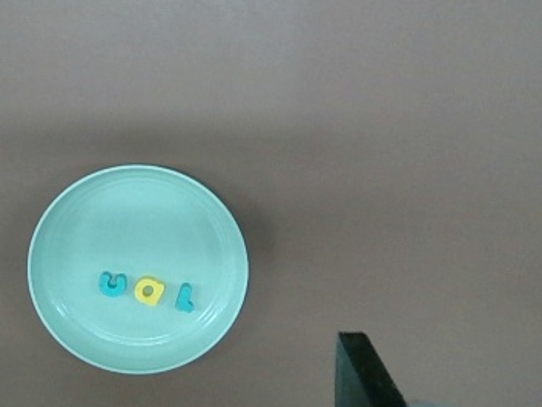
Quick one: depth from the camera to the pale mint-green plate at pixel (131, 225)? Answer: 550 millimetres
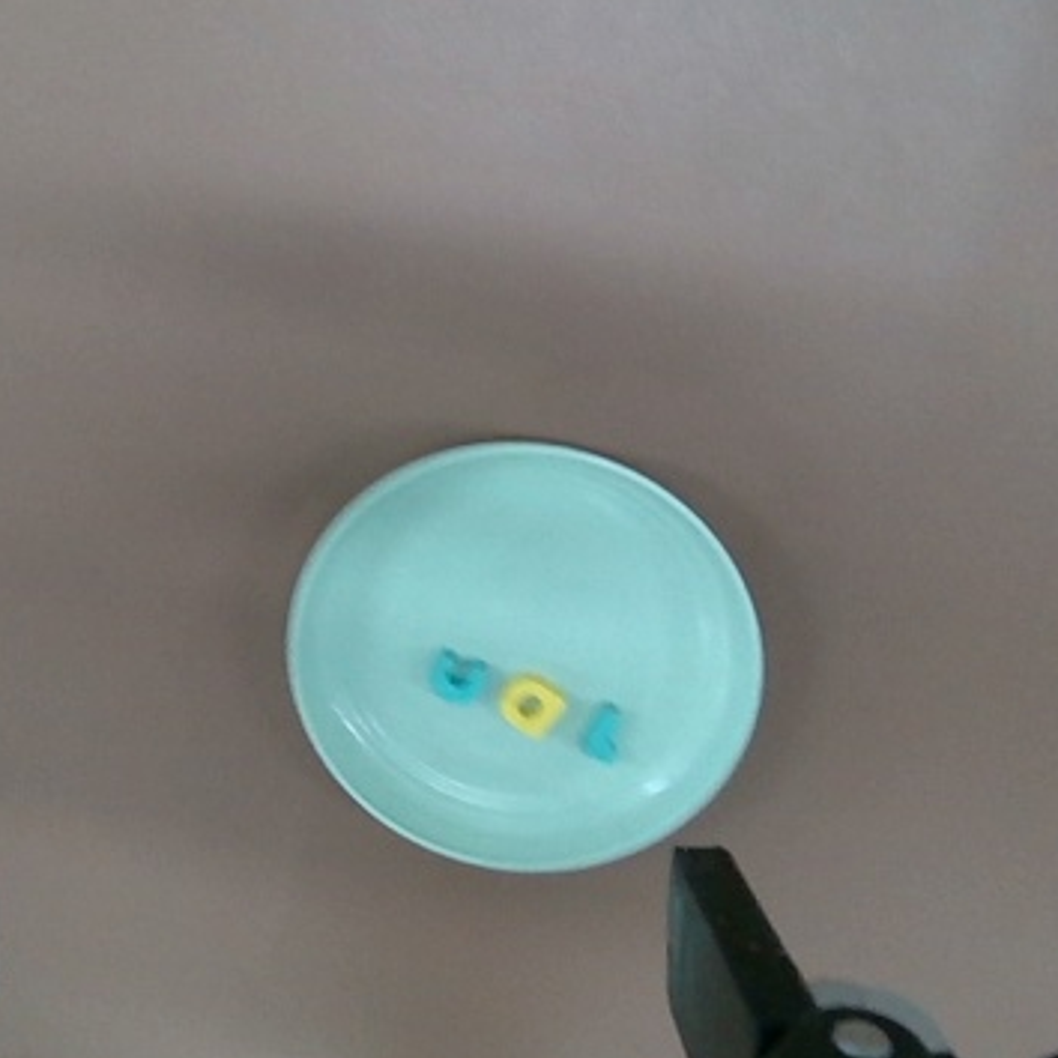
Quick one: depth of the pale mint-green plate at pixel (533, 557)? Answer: 495 millimetres
